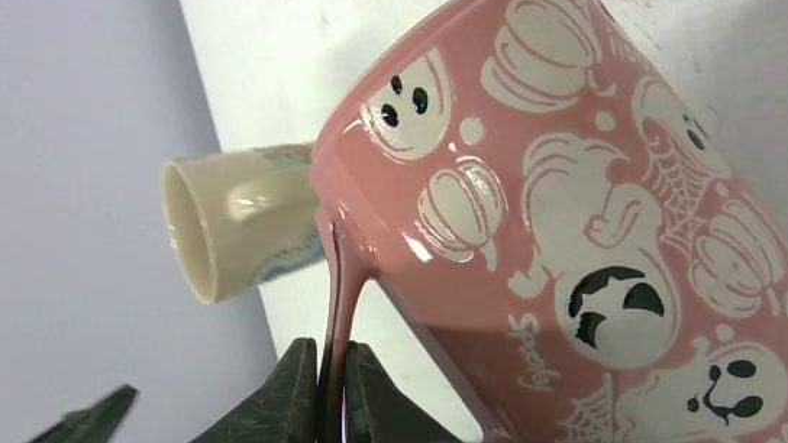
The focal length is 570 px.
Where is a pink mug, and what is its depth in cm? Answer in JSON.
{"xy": [551, 217], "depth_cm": 10.9}
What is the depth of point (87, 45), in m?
0.633
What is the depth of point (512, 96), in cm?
11.0
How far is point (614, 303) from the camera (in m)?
0.107
